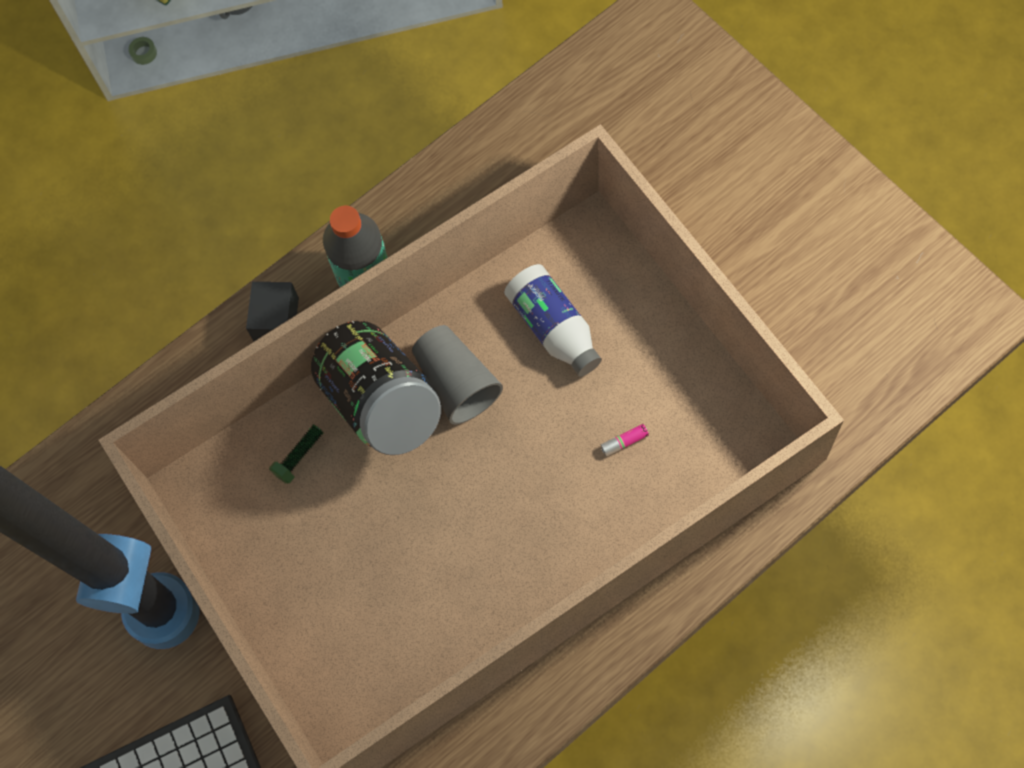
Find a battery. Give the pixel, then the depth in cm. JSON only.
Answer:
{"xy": [624, 440], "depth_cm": 153.6}

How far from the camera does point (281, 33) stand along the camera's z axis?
9.292ft

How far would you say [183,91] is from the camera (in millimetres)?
2812

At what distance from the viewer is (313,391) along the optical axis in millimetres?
1591

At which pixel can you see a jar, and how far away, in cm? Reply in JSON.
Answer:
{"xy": [375, 388], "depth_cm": 144.7}

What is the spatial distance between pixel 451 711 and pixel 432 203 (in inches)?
22.33

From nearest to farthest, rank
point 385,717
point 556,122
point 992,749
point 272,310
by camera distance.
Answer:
point 385,717 < point 272,310 < point 556,122 < point 992,749

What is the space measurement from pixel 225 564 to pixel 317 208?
1.28 metres

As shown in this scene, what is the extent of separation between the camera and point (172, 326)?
2.64 meters

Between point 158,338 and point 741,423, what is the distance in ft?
4.55

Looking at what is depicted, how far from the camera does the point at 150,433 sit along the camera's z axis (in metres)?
1.49

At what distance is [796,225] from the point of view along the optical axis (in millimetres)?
1631

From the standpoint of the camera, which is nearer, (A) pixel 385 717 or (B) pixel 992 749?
(A) pixel 385 717

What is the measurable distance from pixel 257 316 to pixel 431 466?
0.808ft

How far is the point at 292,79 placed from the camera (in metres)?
2.81

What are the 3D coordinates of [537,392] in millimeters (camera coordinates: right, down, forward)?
(27, 9, 1575)

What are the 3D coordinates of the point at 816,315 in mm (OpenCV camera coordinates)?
(324, -73, 1591)

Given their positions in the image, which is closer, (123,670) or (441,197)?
(123,670)

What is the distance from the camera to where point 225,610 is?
1481 mm
